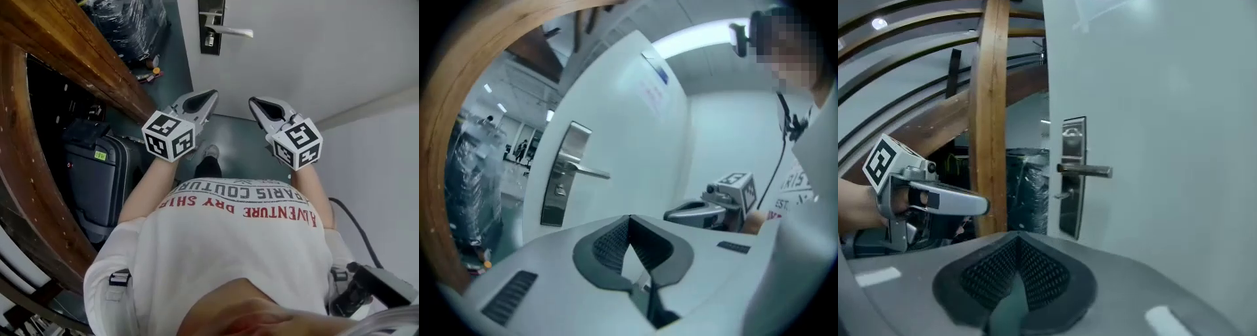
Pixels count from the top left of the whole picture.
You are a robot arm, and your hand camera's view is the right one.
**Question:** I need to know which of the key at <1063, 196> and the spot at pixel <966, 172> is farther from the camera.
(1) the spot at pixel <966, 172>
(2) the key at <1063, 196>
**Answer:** 1

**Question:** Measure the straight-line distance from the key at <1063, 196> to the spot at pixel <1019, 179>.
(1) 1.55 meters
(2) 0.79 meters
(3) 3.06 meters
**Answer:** 2

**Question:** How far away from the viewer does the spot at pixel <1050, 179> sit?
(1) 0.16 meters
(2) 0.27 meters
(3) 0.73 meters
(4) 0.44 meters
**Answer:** 4

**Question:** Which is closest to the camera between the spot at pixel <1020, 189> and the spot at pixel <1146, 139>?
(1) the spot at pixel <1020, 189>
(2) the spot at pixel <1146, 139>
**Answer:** 2

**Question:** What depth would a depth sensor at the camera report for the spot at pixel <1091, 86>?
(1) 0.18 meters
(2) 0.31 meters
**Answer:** 2

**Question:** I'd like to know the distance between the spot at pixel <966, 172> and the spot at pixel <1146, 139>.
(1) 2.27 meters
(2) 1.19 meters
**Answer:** 2

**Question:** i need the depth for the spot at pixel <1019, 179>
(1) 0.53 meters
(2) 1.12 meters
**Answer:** 2

